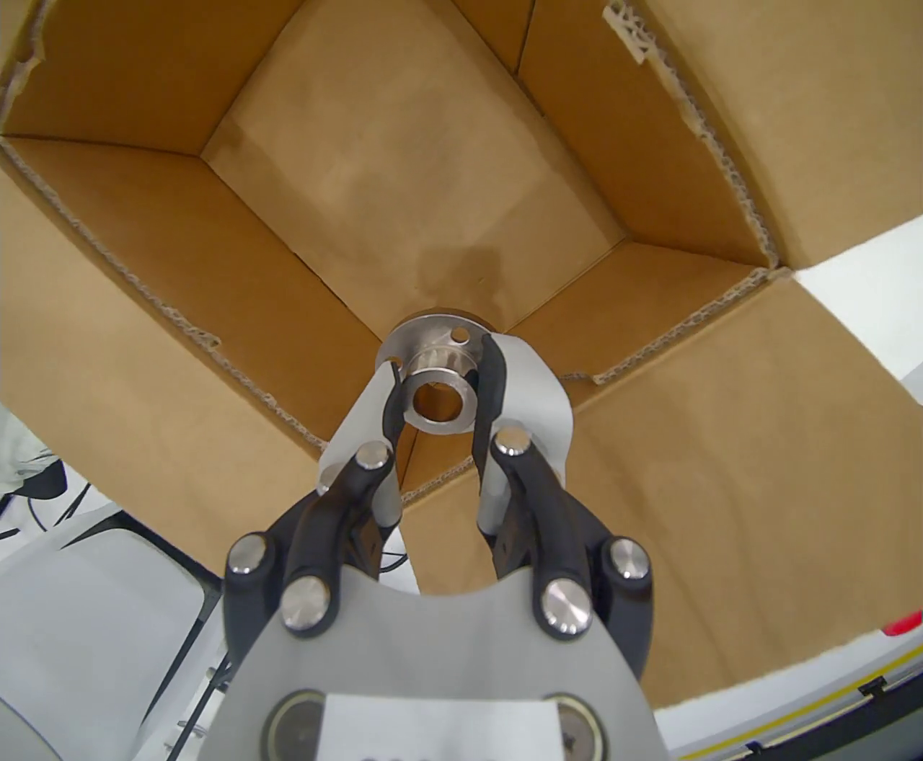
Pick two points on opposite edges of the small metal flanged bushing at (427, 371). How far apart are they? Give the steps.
Actual size ≈ 4.3 cm
Endpoints: (418, 428), (438, 313)
Size in the image = √((438 − 418)² + (428 − 313)²) = 117 px
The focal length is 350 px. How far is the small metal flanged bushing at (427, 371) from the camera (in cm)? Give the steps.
Depth = focal length × actual size ÷ size in the image = 350 × 4.3 ÷ 117 = 12.9 cm
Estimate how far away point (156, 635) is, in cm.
30.7
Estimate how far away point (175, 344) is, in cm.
17.2
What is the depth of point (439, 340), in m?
0.121
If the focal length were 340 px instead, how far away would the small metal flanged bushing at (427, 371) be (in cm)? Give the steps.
Depth = focal length × actual size ÷ size in the image = 340 × 4.3 ÷ 117 = 12.5 cm
